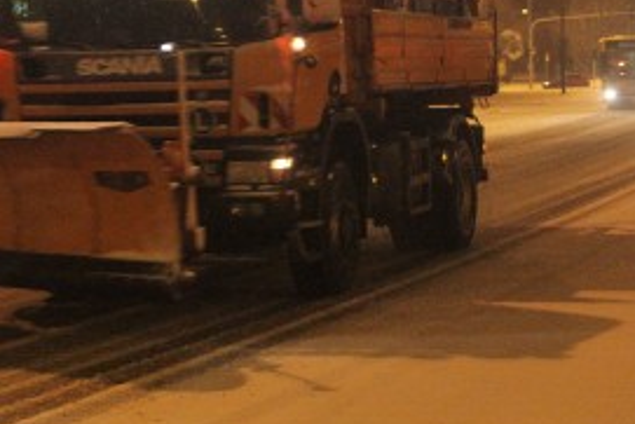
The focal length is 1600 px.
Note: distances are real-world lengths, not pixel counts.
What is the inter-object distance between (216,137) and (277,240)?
1.15m

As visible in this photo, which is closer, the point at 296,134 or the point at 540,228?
the point at 296,134

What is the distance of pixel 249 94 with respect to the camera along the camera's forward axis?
12.2m

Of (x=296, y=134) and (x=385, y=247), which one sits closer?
(x=296, y=134)

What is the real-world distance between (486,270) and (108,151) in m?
5.61

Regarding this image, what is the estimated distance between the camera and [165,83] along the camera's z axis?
1218 cm

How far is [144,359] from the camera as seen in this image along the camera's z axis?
1087 cm

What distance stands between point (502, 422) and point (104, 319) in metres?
4.72

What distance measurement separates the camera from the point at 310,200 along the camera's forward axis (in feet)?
42.0

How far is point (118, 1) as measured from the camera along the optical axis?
12.7 meters

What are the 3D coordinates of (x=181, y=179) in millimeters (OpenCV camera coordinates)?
(-957, -231, 11271)

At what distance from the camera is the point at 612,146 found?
3807 cm

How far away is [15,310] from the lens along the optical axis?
13.2 m

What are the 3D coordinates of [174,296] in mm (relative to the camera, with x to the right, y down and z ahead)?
(-983, 579, 11029)

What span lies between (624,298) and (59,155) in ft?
16.8

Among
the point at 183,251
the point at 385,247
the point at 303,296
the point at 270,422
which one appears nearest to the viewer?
the point at 270,422

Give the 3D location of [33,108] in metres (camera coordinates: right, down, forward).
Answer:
(-2.26, -0.82, 12.67)

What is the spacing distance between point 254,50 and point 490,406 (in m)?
4.01

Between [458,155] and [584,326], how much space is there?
5.31m

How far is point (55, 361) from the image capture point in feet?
35.5

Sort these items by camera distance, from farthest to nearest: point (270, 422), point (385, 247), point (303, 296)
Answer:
point (385, 247), point (303, 296), point (270, 422)

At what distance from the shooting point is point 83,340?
11694 millimetres

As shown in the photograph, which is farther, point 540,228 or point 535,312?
point 540,228
